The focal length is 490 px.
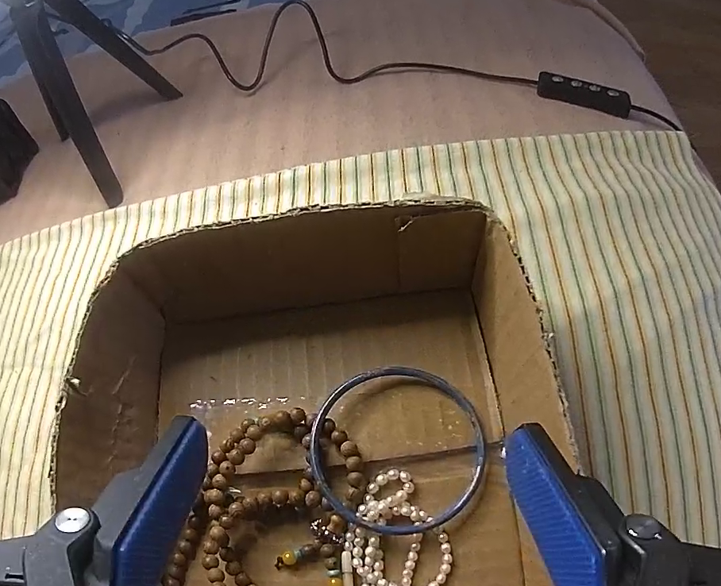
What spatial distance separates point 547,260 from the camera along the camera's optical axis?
236mm

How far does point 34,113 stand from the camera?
39.6 cm

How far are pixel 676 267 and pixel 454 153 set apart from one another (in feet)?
0.48

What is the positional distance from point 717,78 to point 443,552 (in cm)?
116.9

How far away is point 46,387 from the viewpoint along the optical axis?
0.23m

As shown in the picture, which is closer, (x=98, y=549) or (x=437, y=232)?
(x=98, y=549)

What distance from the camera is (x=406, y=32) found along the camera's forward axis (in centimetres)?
36.6

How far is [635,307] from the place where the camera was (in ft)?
0.71

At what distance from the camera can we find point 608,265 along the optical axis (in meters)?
0.23

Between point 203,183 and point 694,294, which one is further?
point 203,183

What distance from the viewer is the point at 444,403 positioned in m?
0.20

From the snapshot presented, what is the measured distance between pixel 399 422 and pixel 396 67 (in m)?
0.26

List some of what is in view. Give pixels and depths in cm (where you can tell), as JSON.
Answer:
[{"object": "pearl strand", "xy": [400, 558]}, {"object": "silver bangle", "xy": [397, 446]}, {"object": "brown wooden bead necklace", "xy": [229, 503]}, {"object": "shallow cardboard box", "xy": [267, 248], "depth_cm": 20.0}, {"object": "black tripod", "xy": [55, 63], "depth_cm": 24.5}]

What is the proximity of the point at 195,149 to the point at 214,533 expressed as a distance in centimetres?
25.4

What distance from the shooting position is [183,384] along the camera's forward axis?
0.22 m

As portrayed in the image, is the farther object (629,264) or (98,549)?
(629,264)

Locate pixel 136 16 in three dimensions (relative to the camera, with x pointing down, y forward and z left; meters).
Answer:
(-0.347, 0.493, 0.279)

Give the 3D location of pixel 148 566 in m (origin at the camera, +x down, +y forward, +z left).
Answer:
(0.050, 0.073, 0.038)
